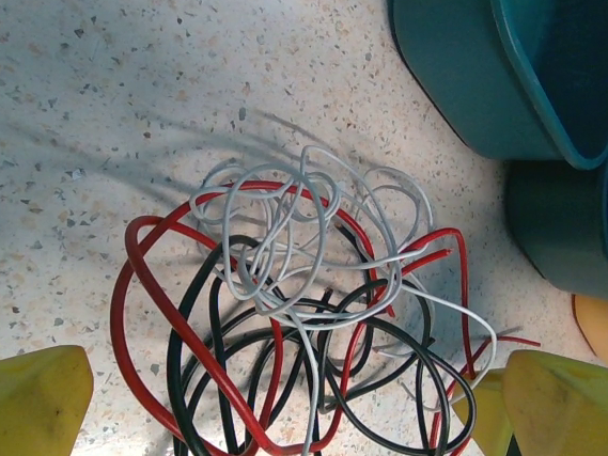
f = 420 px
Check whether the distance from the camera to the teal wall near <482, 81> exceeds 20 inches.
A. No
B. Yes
A
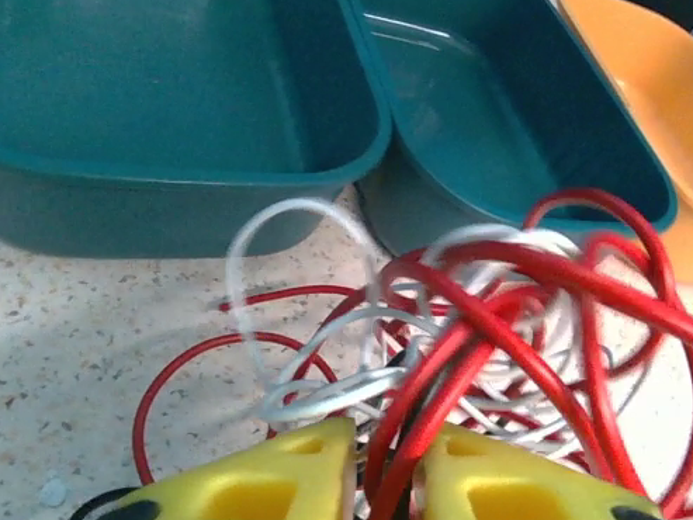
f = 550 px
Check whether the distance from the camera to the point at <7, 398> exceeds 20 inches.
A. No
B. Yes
A
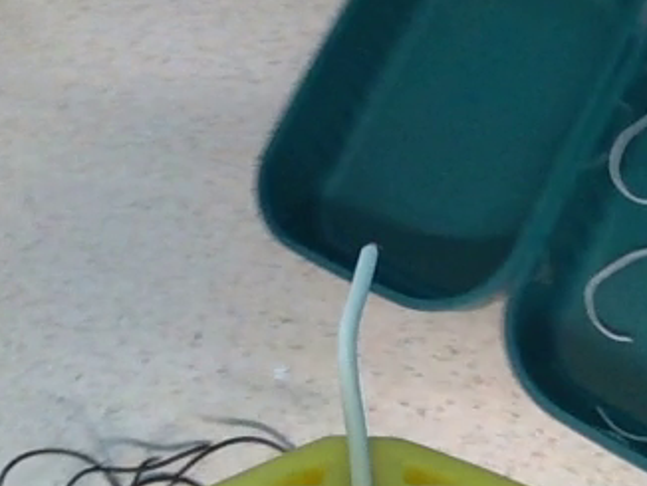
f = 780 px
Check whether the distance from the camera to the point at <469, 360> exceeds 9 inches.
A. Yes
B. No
A
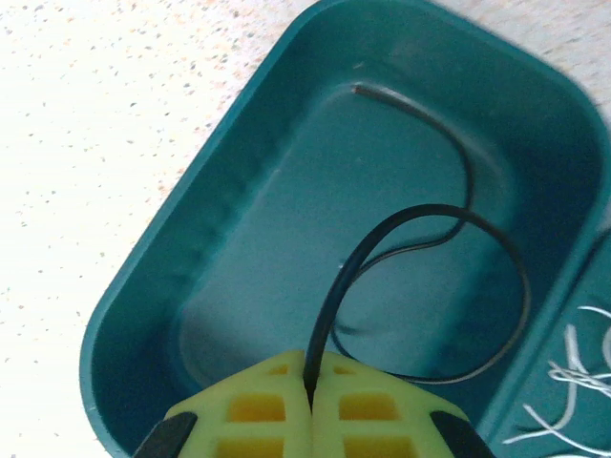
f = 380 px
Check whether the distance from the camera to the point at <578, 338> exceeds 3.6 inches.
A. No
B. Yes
B
